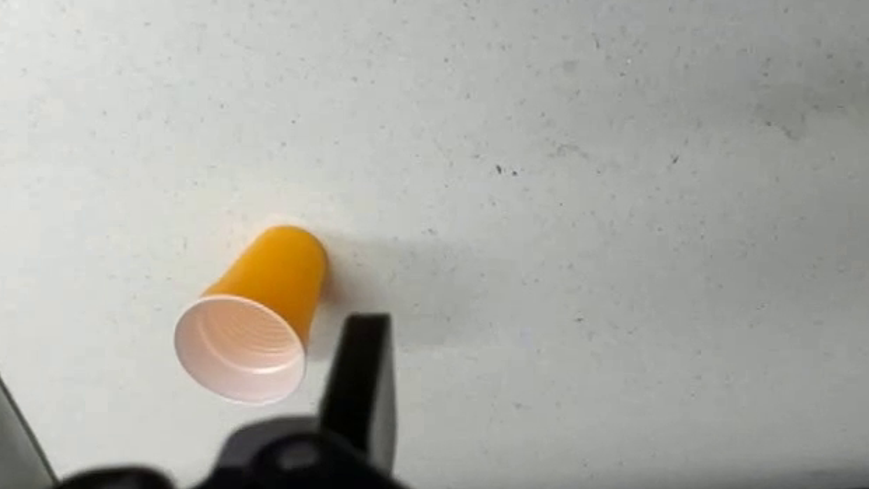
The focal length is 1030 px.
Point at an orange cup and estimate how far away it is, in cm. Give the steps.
Location: (245, 322)
Edges: (229, 399), (265, 232)
Apparent span = √((265 − 229)² + (399 − 232)²) = 171 px
True span ≈ 12.0 cm
Depth = focal length × true span / apparent span = 1030 × 12.0 / 171 = 72.3 cm
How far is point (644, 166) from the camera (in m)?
0.69
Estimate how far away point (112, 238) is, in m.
0.78
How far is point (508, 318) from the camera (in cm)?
77.3
